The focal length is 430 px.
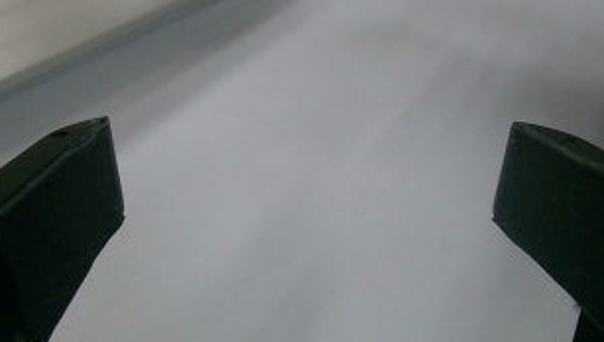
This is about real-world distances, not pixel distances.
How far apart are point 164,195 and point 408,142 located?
0.147 m

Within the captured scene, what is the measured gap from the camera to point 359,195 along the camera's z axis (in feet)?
0.768

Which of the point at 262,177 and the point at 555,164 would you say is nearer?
the point at 555,164

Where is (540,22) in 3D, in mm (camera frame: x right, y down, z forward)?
(212, -133, 385)

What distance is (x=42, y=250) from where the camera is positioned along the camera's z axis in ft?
0.225

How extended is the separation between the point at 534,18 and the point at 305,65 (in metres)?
0.233

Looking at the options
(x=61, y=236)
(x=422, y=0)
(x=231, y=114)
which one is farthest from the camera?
(x=422, y=0)

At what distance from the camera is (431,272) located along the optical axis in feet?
0.692

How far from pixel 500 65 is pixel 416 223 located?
179 mm

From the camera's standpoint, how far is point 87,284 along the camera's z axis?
0.182 meters

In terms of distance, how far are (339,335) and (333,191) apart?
2.99 inches

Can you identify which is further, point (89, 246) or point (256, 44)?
point (256, 44)

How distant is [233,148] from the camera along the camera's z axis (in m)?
0.242

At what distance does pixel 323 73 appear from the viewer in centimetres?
29.7

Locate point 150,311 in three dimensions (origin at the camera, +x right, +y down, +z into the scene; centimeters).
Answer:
(-6.4, 5.9, 17.9)

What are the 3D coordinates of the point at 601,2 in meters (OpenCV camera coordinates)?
(0.293, -0.166, 0.424)

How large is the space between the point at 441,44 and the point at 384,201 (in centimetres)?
17.3

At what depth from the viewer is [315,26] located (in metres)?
0.334

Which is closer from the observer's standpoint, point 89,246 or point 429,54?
point 89,246

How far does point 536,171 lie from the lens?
88mm

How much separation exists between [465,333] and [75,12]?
11.96 inches

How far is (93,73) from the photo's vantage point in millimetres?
265

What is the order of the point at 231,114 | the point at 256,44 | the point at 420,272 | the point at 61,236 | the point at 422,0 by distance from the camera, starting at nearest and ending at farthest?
the point at 61,236 → the point at 420,272 → the point at 231,114 → the point at 256,44 → the point at 422,0
